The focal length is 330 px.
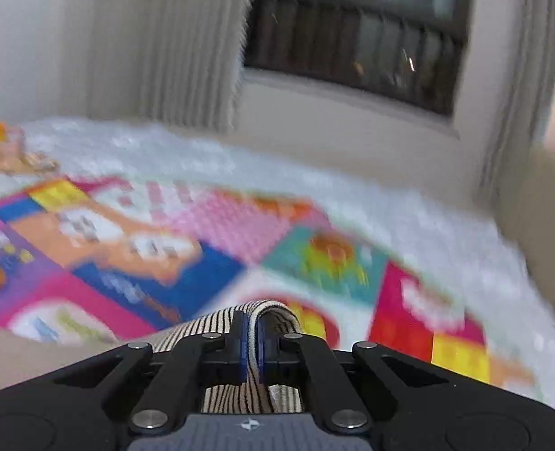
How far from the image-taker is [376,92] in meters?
1.812

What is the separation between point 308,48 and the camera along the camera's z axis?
71.99 inches

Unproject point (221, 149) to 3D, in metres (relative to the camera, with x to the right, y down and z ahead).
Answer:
(-0.178, -0.250, 1.074)

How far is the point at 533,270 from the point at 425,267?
0.395 metres

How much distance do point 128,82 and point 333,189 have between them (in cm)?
163.5

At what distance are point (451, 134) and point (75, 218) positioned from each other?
6.123 feet

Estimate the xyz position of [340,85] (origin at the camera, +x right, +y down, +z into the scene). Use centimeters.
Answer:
(37.5, -81.1, 182.8)

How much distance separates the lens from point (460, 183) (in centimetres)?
177.7

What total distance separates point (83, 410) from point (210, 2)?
2.082 meters

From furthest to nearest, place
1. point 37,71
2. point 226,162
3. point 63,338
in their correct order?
point 37,71 → point 226,162 → point 63,338

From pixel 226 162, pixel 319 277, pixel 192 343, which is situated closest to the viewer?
pixel 192 343

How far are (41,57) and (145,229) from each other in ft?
4.385

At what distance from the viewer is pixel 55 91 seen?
131.5 centimetres

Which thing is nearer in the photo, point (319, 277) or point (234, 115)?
point (319, 277)

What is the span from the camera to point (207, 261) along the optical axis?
0.488 meters

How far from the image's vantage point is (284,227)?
25.38 inches

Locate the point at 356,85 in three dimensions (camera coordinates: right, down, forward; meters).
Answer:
(0.476, -0.820, 1.840)

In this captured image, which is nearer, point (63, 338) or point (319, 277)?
point (63, 338)

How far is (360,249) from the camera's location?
2.047 ft

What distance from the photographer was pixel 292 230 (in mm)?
641

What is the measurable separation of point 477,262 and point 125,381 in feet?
2.625

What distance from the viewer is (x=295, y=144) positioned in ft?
6.452

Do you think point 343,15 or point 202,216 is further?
point 343,15
